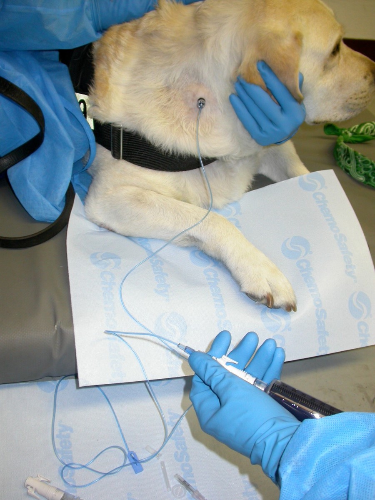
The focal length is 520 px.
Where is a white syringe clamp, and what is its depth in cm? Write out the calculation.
Pixel: (234, 369)
Opposite edges: (212, 356), (254, 381)
Apparent span = sqrt((254 - 212)^2 + (381 - 356)^2) = 49 px
Actual span ≈ 6.1 cm
Depth = focal length * actual span / apparent span = 520 * 6.1 / 49 = 64.7 cm
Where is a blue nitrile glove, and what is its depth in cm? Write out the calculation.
Pixel: (242, 400)
Opposite edges: (217, 335), (274, 479)
Apparent span = sqrt((274 - 217)^2 + (479 - 335)^2) = 155 px
Actual span ≈ 17.8 cm
Depth = focal length * actual span / apparent span = 520 * 17.8 / 155 = 59.7 cm
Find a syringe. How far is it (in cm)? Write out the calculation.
Pixel: (279, 392)
Opposite edges: (178, 344), (333, 414)
Apparent span = sqrt((333 - 178)^2 + (414 - 344)^2) = 170 px
Actual span ≈ 20.1 cm
Depth = focal length * actual span / apparent span = 520 * 20.1 / 170 = 61.5 cm
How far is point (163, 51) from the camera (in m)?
0.770
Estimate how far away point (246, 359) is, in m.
0.668
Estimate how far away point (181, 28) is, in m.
0.770
